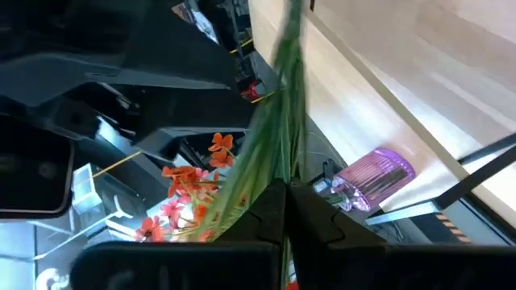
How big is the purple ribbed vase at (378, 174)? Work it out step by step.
Physical size: about 7.5 cm
Endpoints: (348, 196), (402, 157)
Apparent size = sqrt((402 - 348)^2 + (196 - 157)^2) = 67 px
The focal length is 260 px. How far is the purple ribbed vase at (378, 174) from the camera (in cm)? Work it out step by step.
Distance = focal length * physical size / apparent size = 260 * 7.5 / 67 = 29.1 cm
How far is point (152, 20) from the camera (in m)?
0.087
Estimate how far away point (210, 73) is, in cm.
9.0
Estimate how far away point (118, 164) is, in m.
3.599
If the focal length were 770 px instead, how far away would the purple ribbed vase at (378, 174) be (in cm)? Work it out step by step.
Distance = focal length * physical size / apparent size = 770 * 7.5 / 67 = 86.2 cm
